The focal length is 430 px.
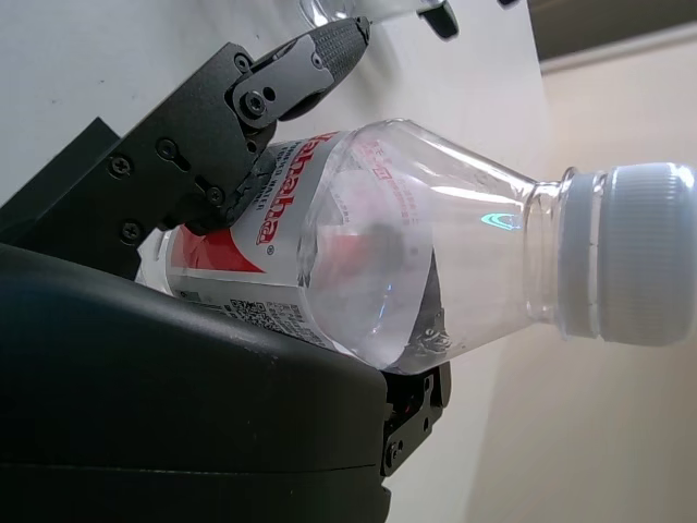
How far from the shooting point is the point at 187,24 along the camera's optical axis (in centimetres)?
22.1

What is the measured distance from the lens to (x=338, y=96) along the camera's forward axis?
1.058 feet

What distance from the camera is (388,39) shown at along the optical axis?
0.370 meters

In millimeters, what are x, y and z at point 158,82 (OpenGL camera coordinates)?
(-99, 90, -212)

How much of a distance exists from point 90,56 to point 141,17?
0.034 m

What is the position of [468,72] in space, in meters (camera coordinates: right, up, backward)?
(0.134, 0.228, -0.511)

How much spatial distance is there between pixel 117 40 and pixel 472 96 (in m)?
0.427

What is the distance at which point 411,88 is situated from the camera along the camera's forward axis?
40.7 centimetres

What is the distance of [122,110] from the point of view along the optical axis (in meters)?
0.198

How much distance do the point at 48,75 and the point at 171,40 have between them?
63 mm

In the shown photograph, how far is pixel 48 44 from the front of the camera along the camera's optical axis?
0.571ft

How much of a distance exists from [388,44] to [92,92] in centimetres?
25.9

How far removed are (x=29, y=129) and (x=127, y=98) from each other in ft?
0.147

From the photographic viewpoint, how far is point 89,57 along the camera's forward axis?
18.6cm

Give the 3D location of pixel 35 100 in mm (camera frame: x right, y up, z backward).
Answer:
(-130, 66, -172)

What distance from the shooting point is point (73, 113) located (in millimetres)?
183

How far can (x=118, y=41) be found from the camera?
195 mm
